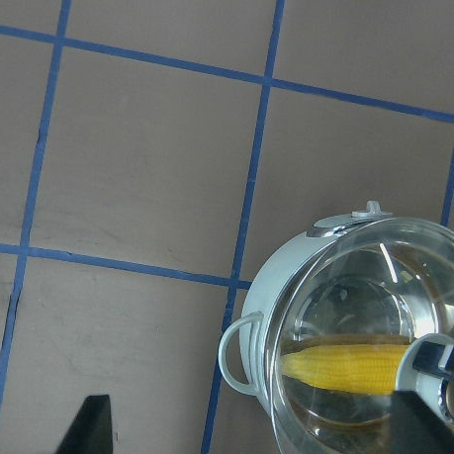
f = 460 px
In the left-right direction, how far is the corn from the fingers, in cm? 12.4 cm right.
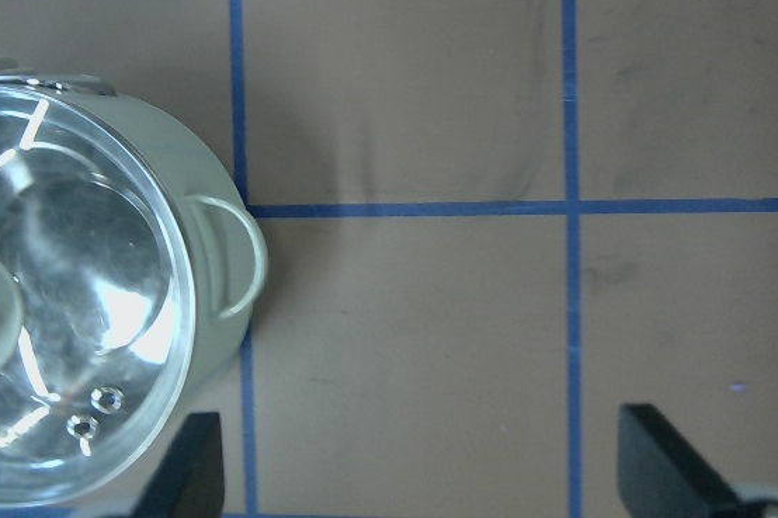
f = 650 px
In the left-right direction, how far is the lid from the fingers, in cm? 23.6 cm left.
